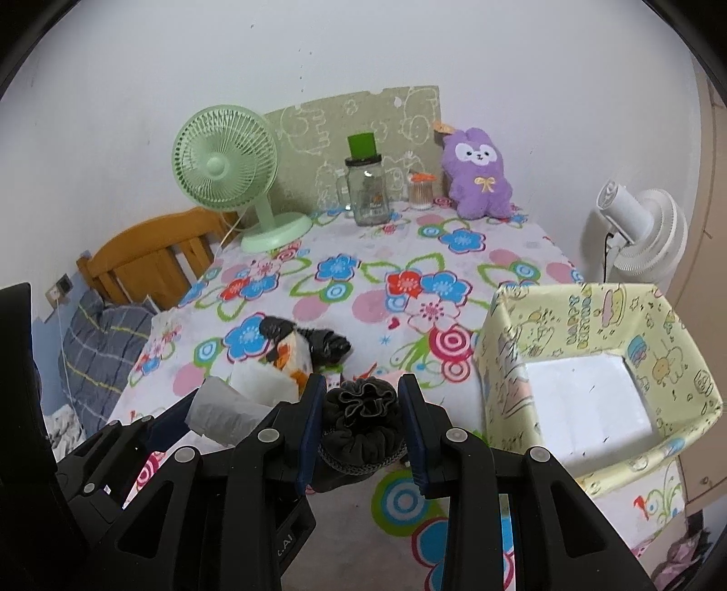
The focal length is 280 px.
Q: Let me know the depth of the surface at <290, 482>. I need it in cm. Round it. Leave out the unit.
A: 6
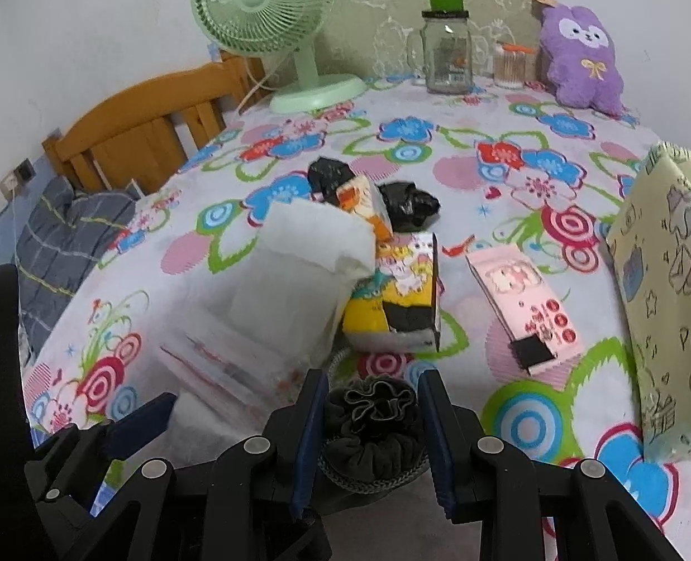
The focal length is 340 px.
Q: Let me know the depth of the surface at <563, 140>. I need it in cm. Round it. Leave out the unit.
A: 32
